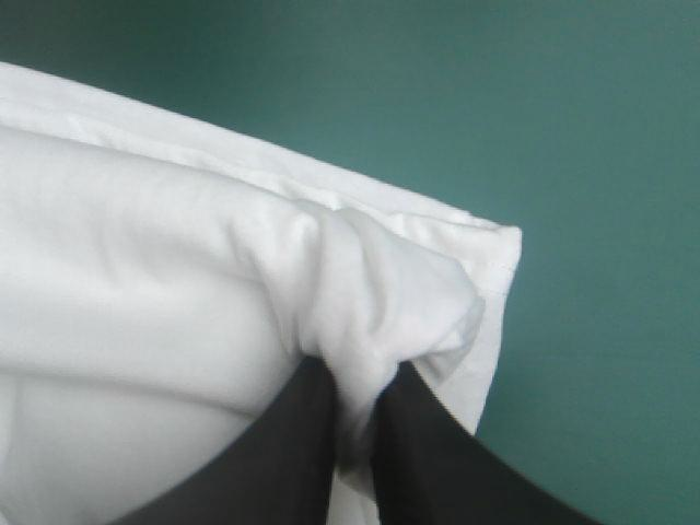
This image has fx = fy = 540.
Compared with the fingertips, the white cloth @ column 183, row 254 sits off to the side by forty-three millimetres left.
The gripper's remaining advance to be level with the white cloth is twenty-two millimetres.
For the arm to point straight at the white cloth, its up/down shift in the gripper's own frame is twenty-one millimetres up.
